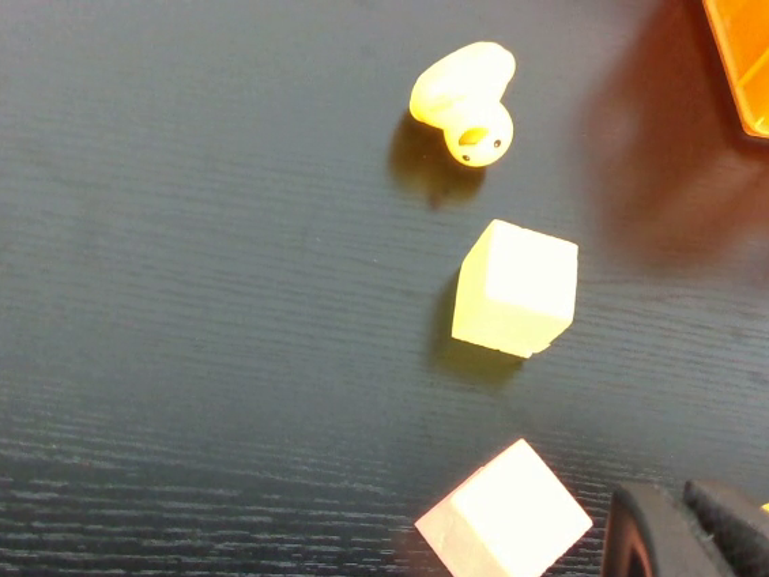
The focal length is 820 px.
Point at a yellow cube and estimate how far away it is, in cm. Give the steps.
Position in the image: (519, 272)
Edges: (500, 350), (534, 232)
Span in pixels = √((534 − 500)² + (350 − 232)²) = 123 px
Physical span ≈ 5.0 cm
Depth = focal length × physical span / span in pixels = 820 × 5.0 / 123 = 33.3 cm
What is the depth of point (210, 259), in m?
0.332
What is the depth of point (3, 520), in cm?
26.8
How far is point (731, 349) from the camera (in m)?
0.379
